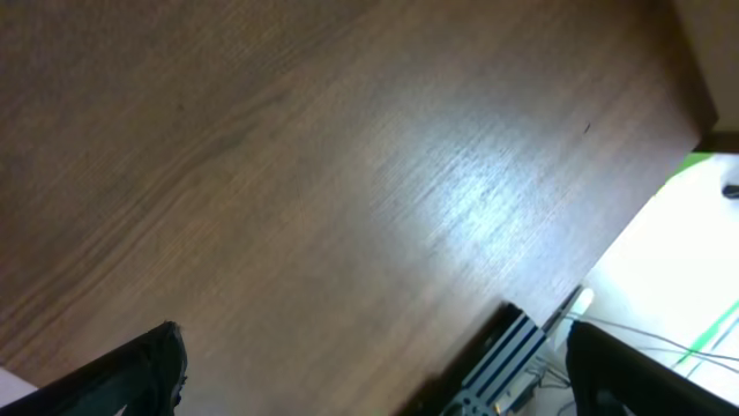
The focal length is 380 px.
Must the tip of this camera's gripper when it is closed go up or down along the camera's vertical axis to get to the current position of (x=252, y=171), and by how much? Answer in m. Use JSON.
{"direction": "up", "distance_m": 0.063}

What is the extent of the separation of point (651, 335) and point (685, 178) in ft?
0.770

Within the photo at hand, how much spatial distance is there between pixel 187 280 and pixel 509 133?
33.1cm

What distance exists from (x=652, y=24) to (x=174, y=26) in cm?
48.9

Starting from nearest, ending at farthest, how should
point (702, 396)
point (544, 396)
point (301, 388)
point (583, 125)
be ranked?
point (702, 396) < point (301, 388) < point (583, 125) < point (544, 396)

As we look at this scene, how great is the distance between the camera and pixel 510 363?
1.366 ft

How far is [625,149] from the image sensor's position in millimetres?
440

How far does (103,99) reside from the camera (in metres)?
0.262

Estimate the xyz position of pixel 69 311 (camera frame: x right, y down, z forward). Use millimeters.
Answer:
(-225, 79, 281)

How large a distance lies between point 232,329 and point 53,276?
0.137m

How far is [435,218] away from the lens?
37.2 cm

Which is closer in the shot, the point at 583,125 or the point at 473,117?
the point at 473,117

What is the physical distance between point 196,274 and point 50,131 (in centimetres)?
14.3

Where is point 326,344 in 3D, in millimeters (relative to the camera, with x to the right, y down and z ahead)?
(-38, 133, 359)

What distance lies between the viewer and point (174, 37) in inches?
10.58

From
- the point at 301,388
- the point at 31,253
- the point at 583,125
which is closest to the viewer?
the point at 31,253

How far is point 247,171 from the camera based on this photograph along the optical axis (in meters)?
0.303

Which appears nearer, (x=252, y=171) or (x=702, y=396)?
(x=702, y=396)

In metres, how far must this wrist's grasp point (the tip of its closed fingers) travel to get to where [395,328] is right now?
0.302

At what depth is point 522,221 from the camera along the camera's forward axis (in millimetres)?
409

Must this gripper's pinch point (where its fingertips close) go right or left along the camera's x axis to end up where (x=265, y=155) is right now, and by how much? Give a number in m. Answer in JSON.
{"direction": "left", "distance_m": 0.082}

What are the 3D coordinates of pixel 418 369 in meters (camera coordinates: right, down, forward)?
(0.056, 0.175, 0.402)

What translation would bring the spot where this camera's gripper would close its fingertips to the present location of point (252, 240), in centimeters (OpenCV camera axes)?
(-9.6, -0.6, 22.1)

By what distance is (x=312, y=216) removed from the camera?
32.9 centimetres

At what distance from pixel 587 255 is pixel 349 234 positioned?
0.306 m

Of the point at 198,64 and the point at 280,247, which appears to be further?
the point at 280,247

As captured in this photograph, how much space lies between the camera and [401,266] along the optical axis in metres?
0.370
